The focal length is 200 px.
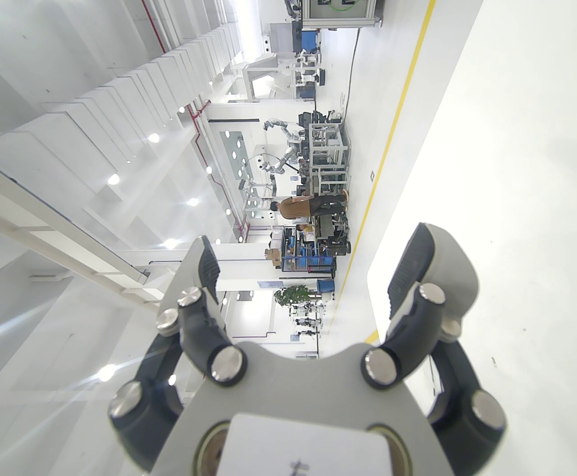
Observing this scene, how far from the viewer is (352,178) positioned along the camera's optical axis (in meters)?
3.899

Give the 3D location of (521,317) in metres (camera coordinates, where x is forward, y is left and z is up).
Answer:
(0.241, -0.259, -0.114)

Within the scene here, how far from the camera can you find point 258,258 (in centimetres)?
602.0

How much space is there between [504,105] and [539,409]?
36.3 centimetres

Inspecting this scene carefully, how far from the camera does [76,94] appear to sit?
124.32 inches

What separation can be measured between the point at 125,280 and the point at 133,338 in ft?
5.561

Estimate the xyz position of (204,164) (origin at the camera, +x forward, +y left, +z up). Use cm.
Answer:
(610.4, 309.9, 178.3)

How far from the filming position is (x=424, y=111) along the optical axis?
1548 mm

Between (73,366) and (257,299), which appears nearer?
(73,366)

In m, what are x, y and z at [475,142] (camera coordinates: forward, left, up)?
(0.306, -0.259, 0.123)

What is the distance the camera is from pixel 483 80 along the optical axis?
0.953 ft

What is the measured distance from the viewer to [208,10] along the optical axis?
5344mm

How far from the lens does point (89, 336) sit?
12.276 feet

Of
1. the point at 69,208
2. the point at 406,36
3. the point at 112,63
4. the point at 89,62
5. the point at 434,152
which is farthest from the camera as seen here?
the point at 112,63

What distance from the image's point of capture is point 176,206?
17.163 feet

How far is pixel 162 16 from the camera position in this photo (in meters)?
4.255

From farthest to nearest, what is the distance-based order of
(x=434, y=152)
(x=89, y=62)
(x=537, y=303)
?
(x=89, y=62) → (x=434, y=152) → (x=537, y=303)

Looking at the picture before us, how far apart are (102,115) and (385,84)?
3.848 metres

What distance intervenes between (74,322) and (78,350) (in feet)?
1.803

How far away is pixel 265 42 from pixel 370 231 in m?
6.468

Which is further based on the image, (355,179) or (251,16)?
(251,16)

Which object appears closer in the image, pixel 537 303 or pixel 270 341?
pixel 537 303

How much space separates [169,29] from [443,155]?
6.684m
